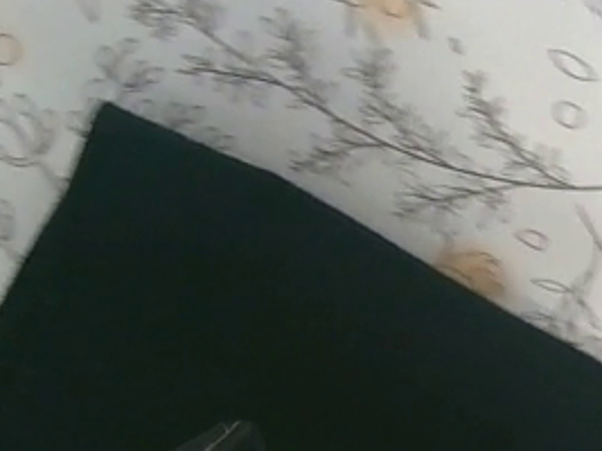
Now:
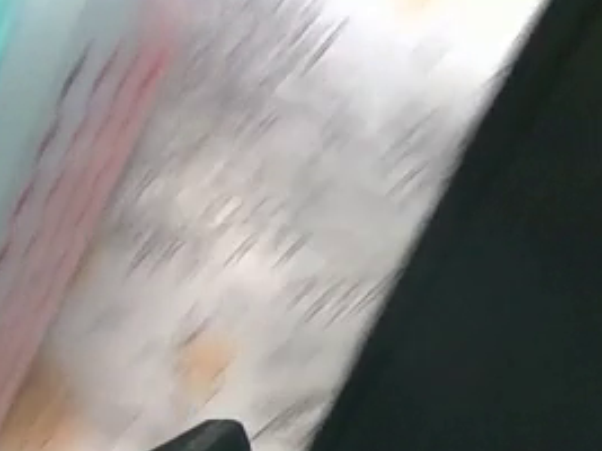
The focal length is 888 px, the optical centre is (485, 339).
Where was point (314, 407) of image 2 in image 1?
out of view
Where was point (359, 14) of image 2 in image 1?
out of view
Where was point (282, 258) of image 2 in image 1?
out of view
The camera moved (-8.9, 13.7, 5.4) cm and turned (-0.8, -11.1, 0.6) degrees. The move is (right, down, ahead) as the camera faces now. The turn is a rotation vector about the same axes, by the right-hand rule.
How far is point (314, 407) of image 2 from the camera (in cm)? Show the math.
In image 1: out of view, so can't triangulate
Depth ≈ 20.4 cm
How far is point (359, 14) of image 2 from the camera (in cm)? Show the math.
In image 1: out of view, so can't triangulate
Depth ≈ 18.8 cm
